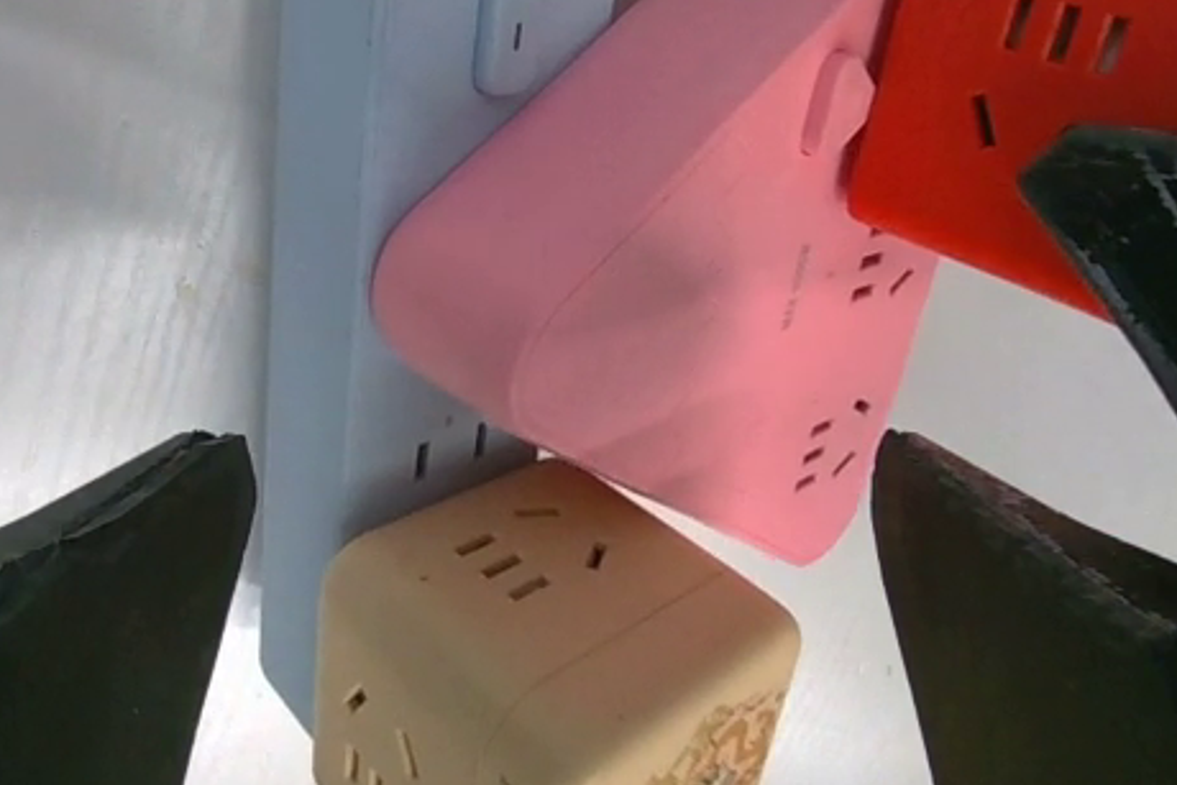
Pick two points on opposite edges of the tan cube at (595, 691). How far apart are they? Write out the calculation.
True size ~ 7.6 cm
Opposite edges: (315, 691), (786, 691)
Size in the image = 786 - 315 = 471 px
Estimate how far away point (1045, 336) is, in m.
0.292
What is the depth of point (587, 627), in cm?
16.2
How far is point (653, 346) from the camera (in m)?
0.162
